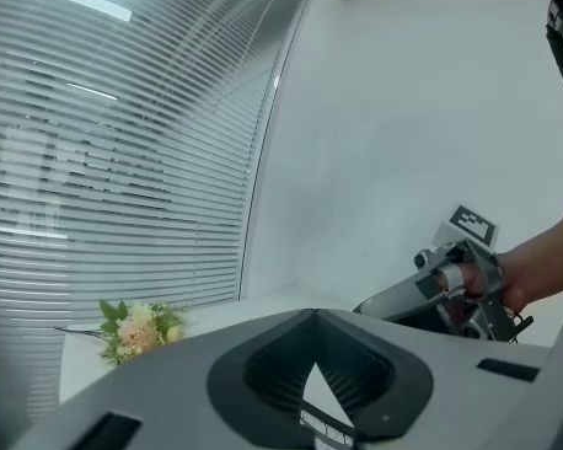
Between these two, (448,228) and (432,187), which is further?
(432,187)

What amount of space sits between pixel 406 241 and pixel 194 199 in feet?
2.35

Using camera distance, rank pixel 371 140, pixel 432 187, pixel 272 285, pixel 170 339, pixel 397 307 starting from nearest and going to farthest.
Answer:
pixel 397 307 < pixel 170 339 < pixel 432 187 < pixel 371 140 < pixel 272 285

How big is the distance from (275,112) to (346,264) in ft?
2.25

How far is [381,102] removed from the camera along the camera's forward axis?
60.9 centimetres

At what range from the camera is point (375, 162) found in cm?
64.0

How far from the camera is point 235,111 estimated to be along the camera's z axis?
1.865 ft

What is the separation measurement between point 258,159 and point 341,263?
1.733 ft

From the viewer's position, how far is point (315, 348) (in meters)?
0.10

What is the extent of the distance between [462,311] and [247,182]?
2.175 feet

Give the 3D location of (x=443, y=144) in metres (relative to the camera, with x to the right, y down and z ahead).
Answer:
(0.569, -0.294, 0.472)

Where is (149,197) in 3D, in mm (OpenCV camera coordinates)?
(-347, -68, 450)

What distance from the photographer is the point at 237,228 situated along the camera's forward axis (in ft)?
2.14

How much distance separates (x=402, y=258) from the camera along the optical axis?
580 mm

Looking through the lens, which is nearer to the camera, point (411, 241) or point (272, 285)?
point (411, 241)

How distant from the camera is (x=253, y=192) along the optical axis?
0.68 metres

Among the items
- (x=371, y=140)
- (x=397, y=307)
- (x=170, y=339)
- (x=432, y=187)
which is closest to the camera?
(x=397, y=307)

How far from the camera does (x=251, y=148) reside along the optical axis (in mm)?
648

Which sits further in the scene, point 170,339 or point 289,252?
point 289,252

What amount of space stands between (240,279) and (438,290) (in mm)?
632

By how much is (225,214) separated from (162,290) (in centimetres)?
29.5

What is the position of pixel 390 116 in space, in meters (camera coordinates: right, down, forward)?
(0.422, -0.445, 0.592)

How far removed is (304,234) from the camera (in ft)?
2.78
